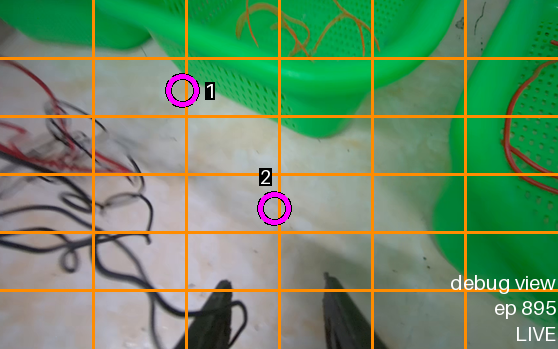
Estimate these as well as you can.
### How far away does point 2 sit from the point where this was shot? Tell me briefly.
The depth is 0.178 metres.

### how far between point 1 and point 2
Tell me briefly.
Best guess: 0.170 metres.

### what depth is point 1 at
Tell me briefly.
I'd say 0.245 metres.

